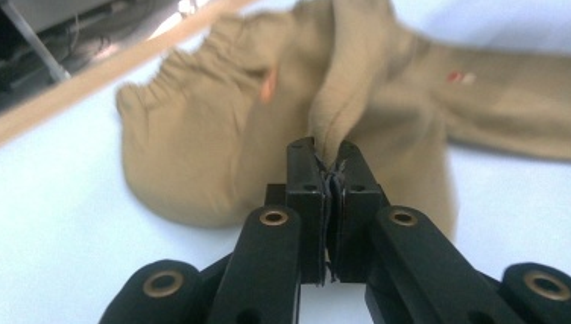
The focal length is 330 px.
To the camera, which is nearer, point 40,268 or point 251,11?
point 40,268

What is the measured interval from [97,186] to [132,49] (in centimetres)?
26.1

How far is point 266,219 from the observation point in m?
0.074

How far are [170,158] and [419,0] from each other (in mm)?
354

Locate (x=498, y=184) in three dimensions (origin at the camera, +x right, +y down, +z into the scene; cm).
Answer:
(15.2, 1.6, 23.3)

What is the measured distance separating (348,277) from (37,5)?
189.3 cm

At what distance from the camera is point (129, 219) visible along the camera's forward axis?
0.254 m

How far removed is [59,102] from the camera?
401 mm

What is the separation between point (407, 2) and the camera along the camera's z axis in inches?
15.97

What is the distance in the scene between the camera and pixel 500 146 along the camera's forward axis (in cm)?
24.8

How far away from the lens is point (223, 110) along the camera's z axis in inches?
11.32

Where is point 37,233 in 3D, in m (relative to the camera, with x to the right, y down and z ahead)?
(-0.192, 0.055, 0.256)

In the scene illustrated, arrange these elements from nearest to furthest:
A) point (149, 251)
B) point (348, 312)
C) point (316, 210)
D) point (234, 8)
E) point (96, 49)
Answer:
1. point (316, 210)
2. point (348, 312)
3. point (149, 251)
4. point (234, 8)
5. point (96, 49)

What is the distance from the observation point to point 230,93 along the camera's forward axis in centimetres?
30.7

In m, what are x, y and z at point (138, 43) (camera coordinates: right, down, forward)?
(-0.210, -0.170, 0.468)

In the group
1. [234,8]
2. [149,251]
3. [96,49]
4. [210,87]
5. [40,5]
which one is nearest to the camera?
[149,251]

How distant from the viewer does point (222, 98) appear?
0.987 feet

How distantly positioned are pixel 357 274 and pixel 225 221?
0.162 m

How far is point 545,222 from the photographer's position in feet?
0.694

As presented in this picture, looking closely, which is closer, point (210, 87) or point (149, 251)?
point (149, 251)

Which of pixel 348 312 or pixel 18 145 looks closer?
pixel 348 312

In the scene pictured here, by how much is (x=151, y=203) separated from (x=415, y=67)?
0.264 meters

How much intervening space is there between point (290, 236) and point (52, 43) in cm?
216.9
